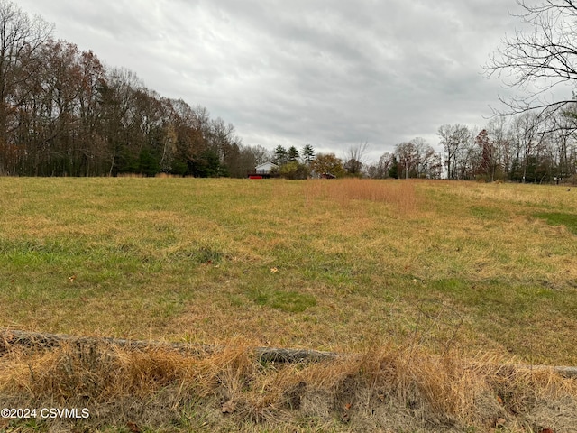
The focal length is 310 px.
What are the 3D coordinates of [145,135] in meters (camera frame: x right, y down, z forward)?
(-20.72, -11.70, 44.62)

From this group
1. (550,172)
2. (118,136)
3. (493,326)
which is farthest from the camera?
(550,172)

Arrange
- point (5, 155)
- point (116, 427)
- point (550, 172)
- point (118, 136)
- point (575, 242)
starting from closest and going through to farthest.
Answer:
point (116, 427), point (575, 242), point (5, 155), point (118, 136), point (550, 172)

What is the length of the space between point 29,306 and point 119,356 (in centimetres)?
222

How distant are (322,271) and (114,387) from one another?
362 centimetres

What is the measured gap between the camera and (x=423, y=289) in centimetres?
451

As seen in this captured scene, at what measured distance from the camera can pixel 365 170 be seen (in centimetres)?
5475

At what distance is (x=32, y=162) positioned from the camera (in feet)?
109

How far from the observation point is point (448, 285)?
468 centimetres

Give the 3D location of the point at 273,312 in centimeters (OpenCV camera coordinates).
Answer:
(-17, 110, 353)

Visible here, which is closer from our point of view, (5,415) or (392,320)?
(5,415)

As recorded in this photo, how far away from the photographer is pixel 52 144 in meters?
34.3

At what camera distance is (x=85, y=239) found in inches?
237

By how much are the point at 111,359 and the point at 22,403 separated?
47cm

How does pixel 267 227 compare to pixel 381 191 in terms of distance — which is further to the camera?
pixel 381 191

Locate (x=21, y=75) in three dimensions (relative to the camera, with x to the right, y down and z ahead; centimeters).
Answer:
(-2513, -1326, 2892)

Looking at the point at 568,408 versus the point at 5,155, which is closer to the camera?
the point at 568,408

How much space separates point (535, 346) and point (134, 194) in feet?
47.3

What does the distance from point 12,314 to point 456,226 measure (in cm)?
992

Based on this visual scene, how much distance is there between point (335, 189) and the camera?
1577 centimetres

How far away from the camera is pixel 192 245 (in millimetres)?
5945

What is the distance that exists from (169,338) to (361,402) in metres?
1.77

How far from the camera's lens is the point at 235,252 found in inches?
228
